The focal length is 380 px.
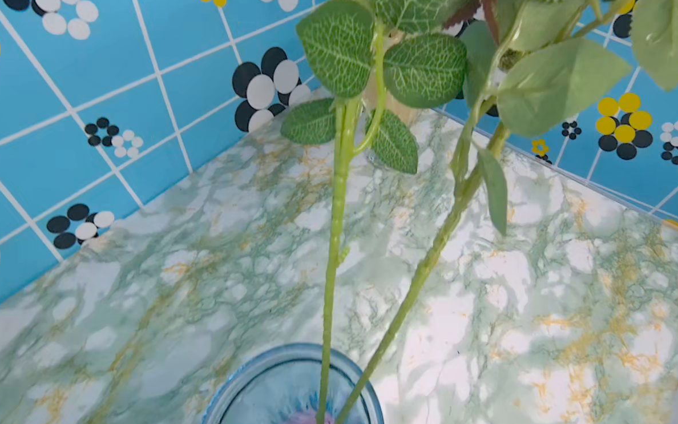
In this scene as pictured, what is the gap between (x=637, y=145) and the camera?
0.54 m

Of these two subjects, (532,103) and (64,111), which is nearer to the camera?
(532,103)

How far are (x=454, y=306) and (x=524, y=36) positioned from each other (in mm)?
388

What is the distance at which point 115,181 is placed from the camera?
0.60 meters

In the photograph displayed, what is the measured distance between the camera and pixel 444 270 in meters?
0.50

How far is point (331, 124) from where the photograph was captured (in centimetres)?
17.0

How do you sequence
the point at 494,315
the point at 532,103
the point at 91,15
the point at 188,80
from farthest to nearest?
the point at 188,80
the point at 91,15
the point at 494,315
the point at 532,103

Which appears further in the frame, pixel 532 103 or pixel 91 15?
pixel 91 15

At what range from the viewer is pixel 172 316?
50.6 centimetres

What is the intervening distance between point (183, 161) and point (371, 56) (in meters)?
0.58

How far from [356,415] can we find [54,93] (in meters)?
0.50

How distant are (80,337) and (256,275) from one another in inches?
8.52

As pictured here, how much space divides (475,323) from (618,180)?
1.227ft

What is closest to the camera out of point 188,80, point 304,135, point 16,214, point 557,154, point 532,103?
point 532,103

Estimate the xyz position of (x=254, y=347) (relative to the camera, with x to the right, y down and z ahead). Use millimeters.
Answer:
(-98, 153, 467)

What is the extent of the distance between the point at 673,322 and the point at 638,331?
4.9cm

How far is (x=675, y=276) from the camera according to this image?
458 mm

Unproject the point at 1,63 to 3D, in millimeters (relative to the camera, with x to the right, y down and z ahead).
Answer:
(-347, -142, 454)

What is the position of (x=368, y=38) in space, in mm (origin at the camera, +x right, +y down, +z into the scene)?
(12, -59, 142)

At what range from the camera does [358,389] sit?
0.20 meters

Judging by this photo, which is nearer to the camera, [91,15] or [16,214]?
[91,15]

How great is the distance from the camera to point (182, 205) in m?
0.62

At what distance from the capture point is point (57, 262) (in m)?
0.59
